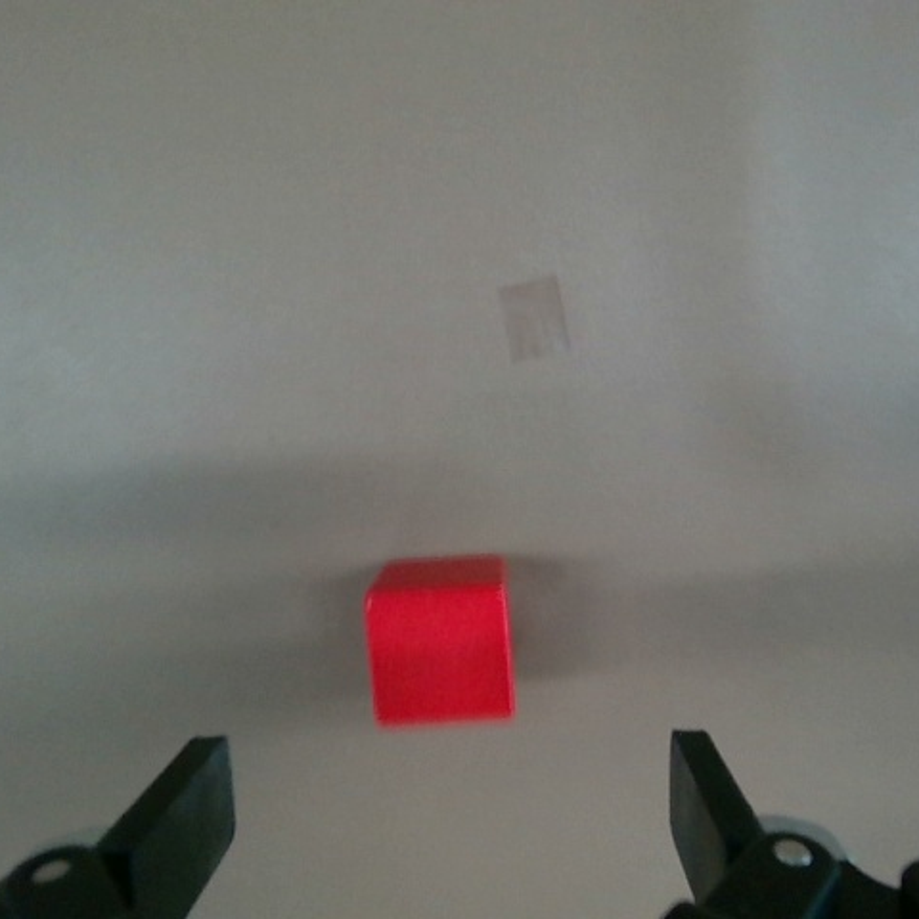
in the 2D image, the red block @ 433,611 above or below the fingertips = above
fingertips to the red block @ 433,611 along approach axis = 9.5 centimetres
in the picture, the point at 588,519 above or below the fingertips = above
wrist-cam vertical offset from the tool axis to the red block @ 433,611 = 0.4 centimetres up
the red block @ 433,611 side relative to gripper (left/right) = left
